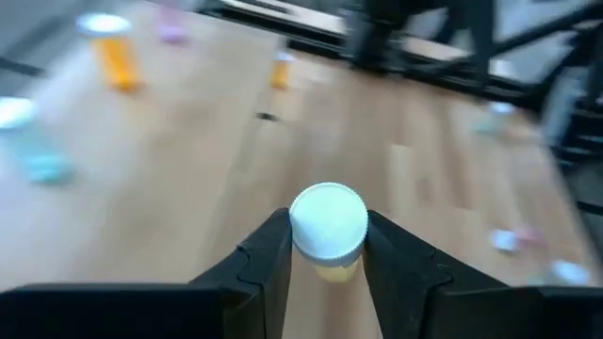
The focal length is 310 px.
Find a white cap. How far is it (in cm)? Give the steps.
Location: (327, 211)
Edge pixels: (328, 183), (328, 266)
Span in the image = 266 - 183 = 83 px
True span: about 2.7 cm
Depth = focal length * true span / span in the image = 310 * 2.7 / 83 = 10.1 cm
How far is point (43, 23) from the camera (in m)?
1.771
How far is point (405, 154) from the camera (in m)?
0.512
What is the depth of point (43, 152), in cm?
20.6
